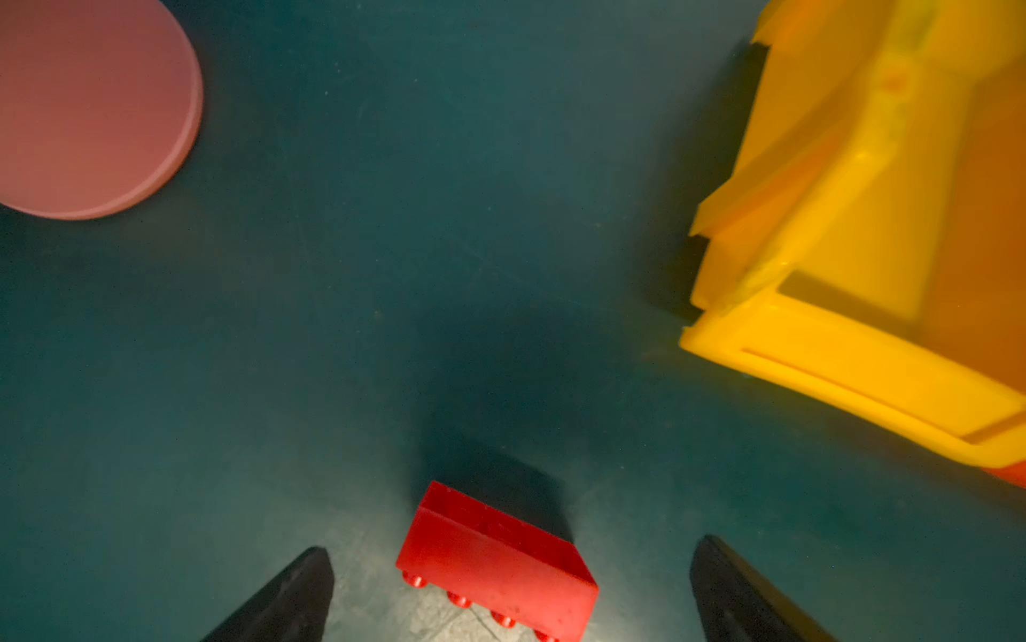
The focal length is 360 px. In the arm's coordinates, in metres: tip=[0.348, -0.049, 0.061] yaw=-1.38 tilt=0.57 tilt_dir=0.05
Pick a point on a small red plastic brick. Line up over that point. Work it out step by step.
Small red plastic brick: pixel (500, 565)
Spot straight below the gripper: (497, 481)
Gap right in the image ≈ -0.001 m
Gap up in the image ≈ -0.017 m
Image right, in the arm's axes = (cos(yaw), sin(yaw)) = (cos(-1.38), sin(-1.38)) = (0.190, -0.982)
Image up, in the arm's axes = (-sin(yaw), cos(yaw)) = (0.982, 0.190)
Move = gap right × image right + gap up × image up = -0.001 × (0.190, -0.982) + (-0.017) × (0.982, 0.190) = (-0.017, -0.002) m
Goal = tip + move = (0.348, -0.049) + (-0.017, -0.002) = (0.331, -0.051) m
Distance to move = √((-0.017)² + (-0.002)²) = 0.017 m
Lined up already (within 0.02 m)? 0.017 < 0.02, so yes
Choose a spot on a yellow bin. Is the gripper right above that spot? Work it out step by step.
Yellow bin: pixel (860, 292)
Spot straight below the gripper: (497, 481)
Gap right in the image ≈ 0.161 m
Gap up in the image ≈ 0.075 m
Image right, in the arm's axes = (cos(yaw), sin(yaw)) = (cos(-1.38), sin(-1.38)) = (0.190, -0.982)
Image up, in the arm's axes = (-sin(yaw), cos(yaw)) = (0.982, 0.190)
Move = gap right × image right + gap up × image up = 0.161 × (0.190, -0.982) + 0.075 × (0.982, 0.190) = (0.104, -0.144) m
Goal = tip + move = (0.348, -0.049) + (0.104, -0.144) = (0.452, -0.193) m
Distance to move = √(0.104² + (-0.144)²) = 0.178 m
Lined up (within 0.02 m)? 0.178 ≥ 0.02, so no
